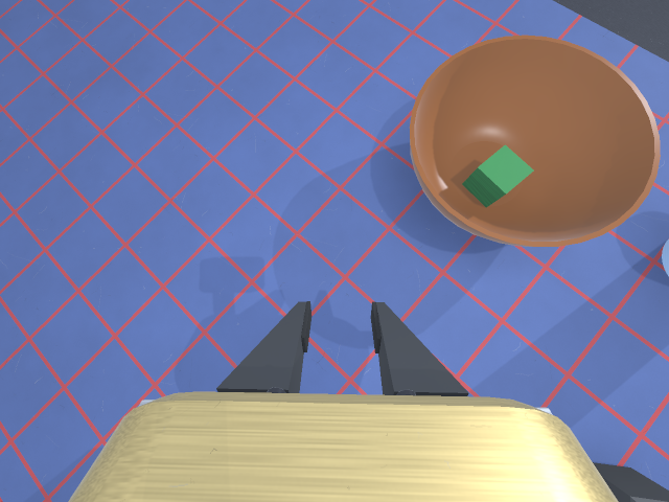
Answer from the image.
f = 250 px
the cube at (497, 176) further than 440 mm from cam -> no
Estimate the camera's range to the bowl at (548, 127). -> 196 mm
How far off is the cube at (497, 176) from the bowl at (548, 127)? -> 70 mm
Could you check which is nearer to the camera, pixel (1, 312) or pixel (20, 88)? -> pixel (1, 312)
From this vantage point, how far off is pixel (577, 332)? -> 183 mm
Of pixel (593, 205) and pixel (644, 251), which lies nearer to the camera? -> pixel (593, 205)
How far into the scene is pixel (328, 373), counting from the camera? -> 191 mm
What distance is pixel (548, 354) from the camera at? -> 182 mm
